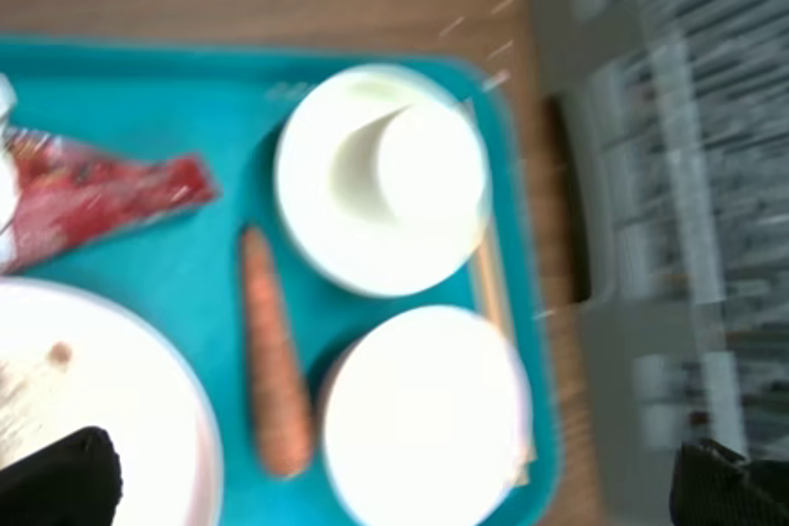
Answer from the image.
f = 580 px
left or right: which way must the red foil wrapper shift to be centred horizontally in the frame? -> right
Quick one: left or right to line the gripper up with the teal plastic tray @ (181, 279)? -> left
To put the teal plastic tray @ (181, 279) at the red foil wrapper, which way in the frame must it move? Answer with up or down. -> up
